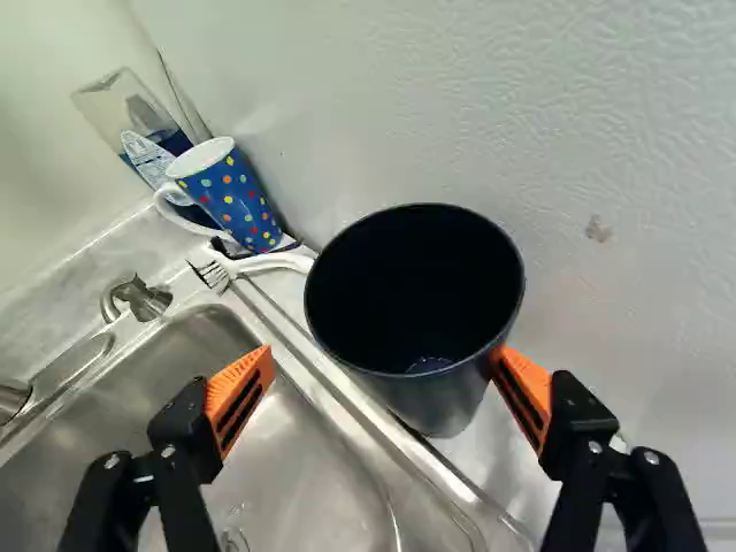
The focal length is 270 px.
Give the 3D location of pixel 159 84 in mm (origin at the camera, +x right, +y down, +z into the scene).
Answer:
(-290, -268, 348)

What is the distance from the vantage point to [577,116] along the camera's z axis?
8.7cm

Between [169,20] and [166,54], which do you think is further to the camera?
[166,54]

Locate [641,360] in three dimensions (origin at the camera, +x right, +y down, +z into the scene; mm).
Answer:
(131, 36, 134)

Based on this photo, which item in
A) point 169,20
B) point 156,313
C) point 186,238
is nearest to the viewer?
point 169,20

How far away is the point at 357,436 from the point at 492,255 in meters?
0.20

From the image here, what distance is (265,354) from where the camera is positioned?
6.95 inches

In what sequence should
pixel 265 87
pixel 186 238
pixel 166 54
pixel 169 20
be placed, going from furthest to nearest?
pixel 186 238 > pixel 166 54 > pixel 169 20 > pixel 265 87

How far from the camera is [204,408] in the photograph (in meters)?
0.12

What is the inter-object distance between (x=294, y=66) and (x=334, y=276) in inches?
5.59

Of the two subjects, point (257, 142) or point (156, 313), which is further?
point (156, 313)

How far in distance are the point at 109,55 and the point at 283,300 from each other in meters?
0.38

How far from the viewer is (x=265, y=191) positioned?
15.60 inches

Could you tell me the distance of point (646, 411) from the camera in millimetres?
155

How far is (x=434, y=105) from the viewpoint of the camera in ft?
0.40

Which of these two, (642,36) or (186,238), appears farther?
(186,238)

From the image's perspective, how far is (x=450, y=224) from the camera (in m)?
0.13

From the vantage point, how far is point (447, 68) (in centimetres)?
10.6

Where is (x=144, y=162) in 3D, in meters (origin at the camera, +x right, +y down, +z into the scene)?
(-0.302, -0.162, 0.344)

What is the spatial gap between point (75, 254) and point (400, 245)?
494 mm

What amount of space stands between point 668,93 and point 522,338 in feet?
0.51

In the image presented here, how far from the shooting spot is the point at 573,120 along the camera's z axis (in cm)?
8.9

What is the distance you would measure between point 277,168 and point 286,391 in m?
0.25
